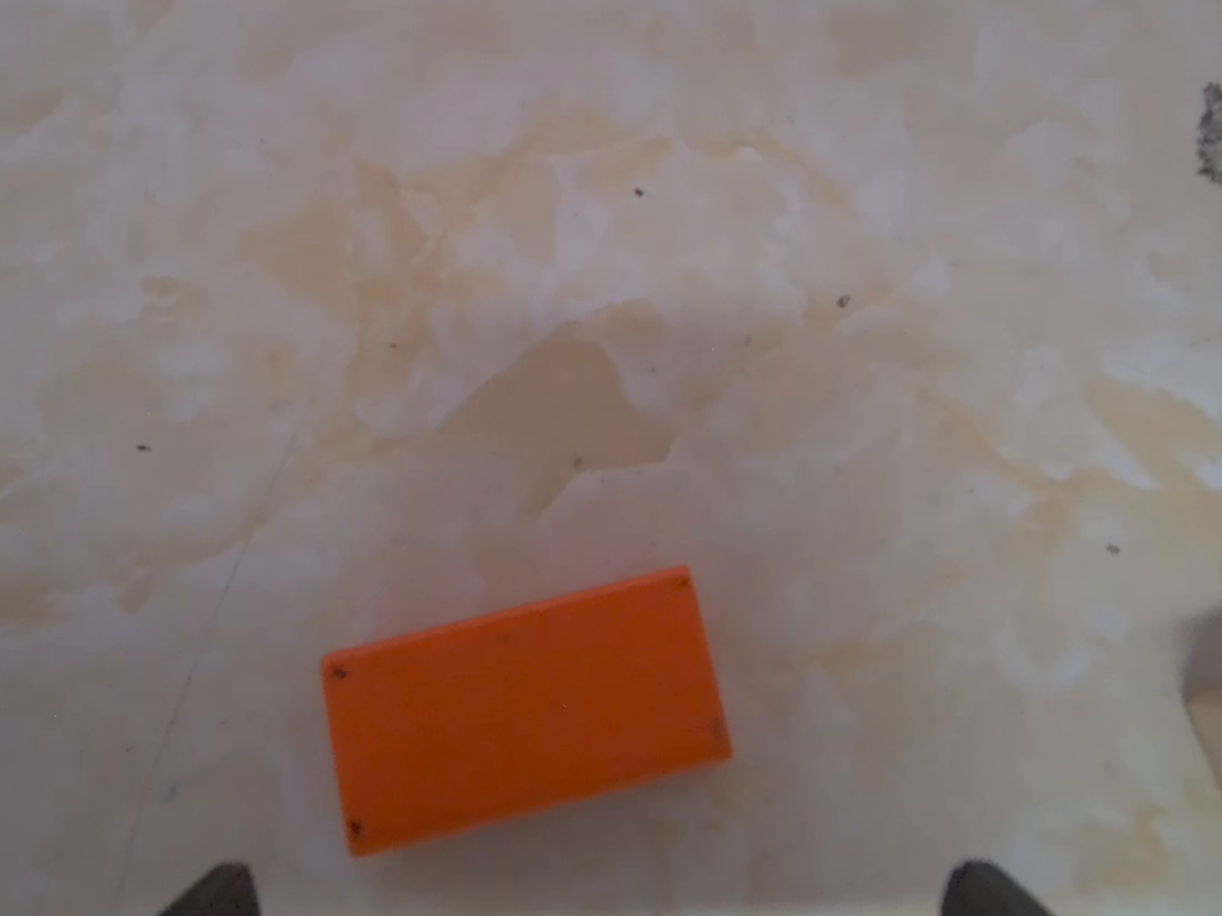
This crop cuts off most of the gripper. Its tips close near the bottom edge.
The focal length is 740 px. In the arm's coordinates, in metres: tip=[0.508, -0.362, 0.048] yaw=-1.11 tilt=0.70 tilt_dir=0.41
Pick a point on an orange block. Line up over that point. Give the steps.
Orange block: at (524, 709)
Going straight down, the gripper lands at: (588, 851)
Offset right in the image ≈ -0.010 m
Offset up in the image ≈ 0.022 m
Image right, in the arm's axes = (cos(yaw), sin(yaw)) = (cos(-1.11), sin(-1.11)) = (0.445, -0.896)
Image up, in the arm's axes = (-sin(yaw), cos(yaw)) = (0.896, 0.445)
Move = offset right × image right + offset up × image up = -0.010 × (0.445, -0.896) + 0.022 × (0.896, 0.445) = (0.015, 0.019) m
New position = tip + move = (0.508, -0.362) + (0.015, 0.019) = (0.523, -0.343) m
Distance to move = √(0.015² + 0.019²) = 0.024 m
Lined up before moving (within 0.02 m)? 0.024 ≥ 0.02, so no
